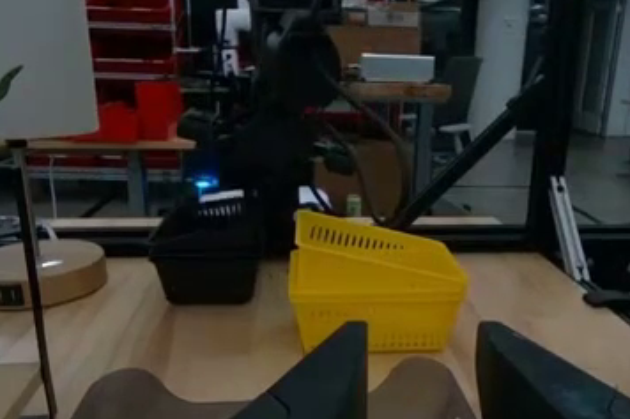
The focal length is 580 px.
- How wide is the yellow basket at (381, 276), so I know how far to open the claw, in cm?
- 15.2 centimeters, roughly.
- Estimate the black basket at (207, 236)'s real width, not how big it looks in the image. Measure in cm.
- 11.1 centimeters, roughly.
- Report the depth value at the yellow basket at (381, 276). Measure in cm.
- 49.8 centimeters or so.
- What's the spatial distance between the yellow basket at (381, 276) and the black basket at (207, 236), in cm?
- Just about 20.4 centimeters.
